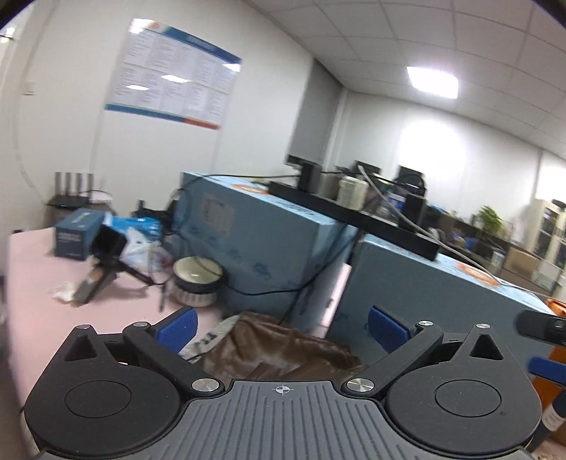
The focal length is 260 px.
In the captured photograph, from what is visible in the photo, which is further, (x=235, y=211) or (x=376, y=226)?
(x=235, y=211)

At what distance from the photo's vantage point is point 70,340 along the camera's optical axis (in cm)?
7.0

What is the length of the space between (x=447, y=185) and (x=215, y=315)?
3.62 m

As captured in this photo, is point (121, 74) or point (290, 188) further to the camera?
point (121, 74)

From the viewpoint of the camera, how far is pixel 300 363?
392 millimetres

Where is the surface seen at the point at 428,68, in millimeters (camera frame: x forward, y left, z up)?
(2047, -1527, 1874)

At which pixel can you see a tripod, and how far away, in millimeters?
[106, 255], 458 millimeters

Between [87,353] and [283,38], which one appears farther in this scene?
[283,38]

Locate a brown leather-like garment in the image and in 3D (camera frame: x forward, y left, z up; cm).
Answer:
(279, 350), at (40.7, 0.7, -17.0)

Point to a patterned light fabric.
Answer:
(216, 333)

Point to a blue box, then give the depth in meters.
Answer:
(74, 230), 0.540 meters

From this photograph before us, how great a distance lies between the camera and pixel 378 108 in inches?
137.07

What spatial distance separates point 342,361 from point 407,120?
3918 millimetres

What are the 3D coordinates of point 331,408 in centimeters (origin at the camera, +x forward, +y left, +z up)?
(5.3, -1.1, -3.8)

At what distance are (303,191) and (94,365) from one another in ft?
1.75

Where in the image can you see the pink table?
[39, 311]

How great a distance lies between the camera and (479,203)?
9.343 ft

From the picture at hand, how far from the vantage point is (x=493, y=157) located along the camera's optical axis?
8.693 ft

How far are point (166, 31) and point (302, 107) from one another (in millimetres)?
1988

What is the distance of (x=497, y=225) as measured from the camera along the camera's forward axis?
8.390 feet

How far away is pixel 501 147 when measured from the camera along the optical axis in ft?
8.37

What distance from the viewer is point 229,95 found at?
210.6cm
